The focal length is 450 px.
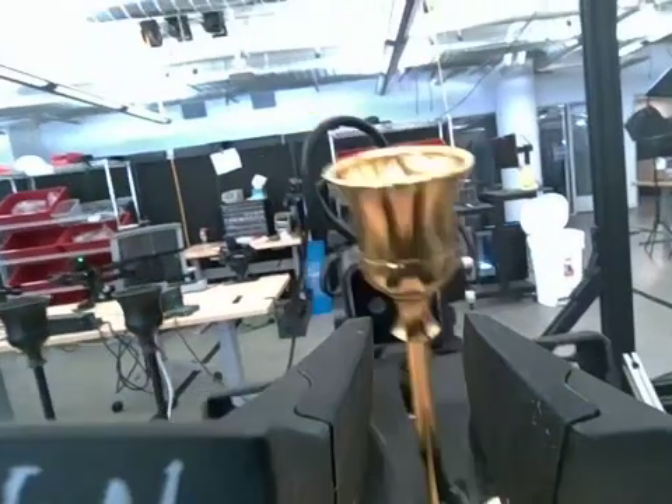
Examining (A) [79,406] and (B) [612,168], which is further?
(A) [79,406]

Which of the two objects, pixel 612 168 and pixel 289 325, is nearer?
pixel 612 168

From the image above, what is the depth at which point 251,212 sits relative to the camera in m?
4.517

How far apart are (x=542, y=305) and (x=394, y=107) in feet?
8.499

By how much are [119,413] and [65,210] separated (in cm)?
240.8

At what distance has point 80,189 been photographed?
4615 millimetres

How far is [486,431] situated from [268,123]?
504.5 centimetres

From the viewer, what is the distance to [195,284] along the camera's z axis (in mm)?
2449

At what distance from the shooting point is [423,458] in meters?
0.121

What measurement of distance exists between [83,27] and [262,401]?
472.7 cm

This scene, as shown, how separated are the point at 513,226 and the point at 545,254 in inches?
13.66

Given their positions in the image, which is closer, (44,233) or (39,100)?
(44,233)

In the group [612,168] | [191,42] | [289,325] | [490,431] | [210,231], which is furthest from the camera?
[210,231]

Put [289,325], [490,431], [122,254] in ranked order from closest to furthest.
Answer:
[490,431], [289,325], [122,254]

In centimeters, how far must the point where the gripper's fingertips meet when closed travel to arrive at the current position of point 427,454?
3.6

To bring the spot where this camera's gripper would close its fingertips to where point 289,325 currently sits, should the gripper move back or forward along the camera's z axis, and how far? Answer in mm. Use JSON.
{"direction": "forward", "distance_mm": 1991}

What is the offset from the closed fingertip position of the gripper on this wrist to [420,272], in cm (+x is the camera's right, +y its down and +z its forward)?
(0.1, -1.5, 0.5)

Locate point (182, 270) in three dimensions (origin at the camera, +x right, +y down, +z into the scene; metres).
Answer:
(-0.967, 0.121, 2.991)

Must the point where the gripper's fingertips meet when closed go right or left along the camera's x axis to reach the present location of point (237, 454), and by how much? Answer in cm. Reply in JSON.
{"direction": "left", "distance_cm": 2.8}

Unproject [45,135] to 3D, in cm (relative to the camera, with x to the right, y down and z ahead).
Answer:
(-289.9, -117.4, 482.3)

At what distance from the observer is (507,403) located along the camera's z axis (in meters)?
0.076

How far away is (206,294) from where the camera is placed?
2.305 m

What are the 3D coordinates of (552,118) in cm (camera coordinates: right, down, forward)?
(223.0, -137.9, 447.3)

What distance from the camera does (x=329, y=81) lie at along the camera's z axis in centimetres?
488.9

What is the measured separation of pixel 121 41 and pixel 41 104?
4.257 ft

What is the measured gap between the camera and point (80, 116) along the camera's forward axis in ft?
15.874

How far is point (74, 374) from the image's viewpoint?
3.519 meters
